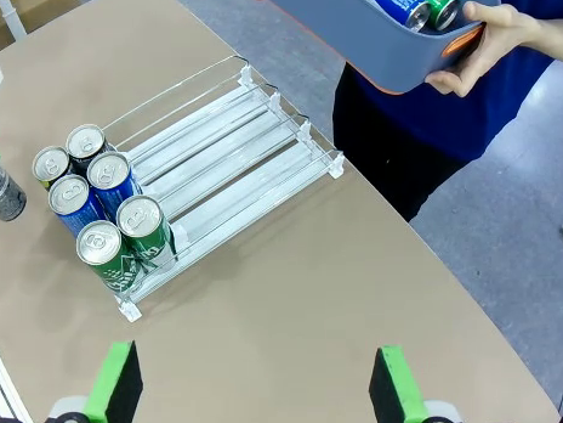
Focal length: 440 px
Query: Depth of the dispenser lanes @ (226, 144) from the viewer?
A. 66.6cm
B. 36.4cm
Result: A
Query: How do the green can @ (441, 6) and point (79, 161) compare, which is closer to the camera?
A. point (79, 161)
B. the green can @ (441, 6)
Result: B
Query: between point (317, 304) and point (498, 282) which is further from camera
A. point (317, 304)
B. point (498, 282)
Result: B
Query: Tell me the distance from the camera to point (521, 421).
A. 23.4cm
B. 50.7cm
Result: B
Query: Could you work out the distance between the dispenser lanes @ (226, 144) and the green can @ (441, 6)?
A. 22.4cm
B. 13.1cm
C. 7.7cm
D. 38.2cm
Result: D
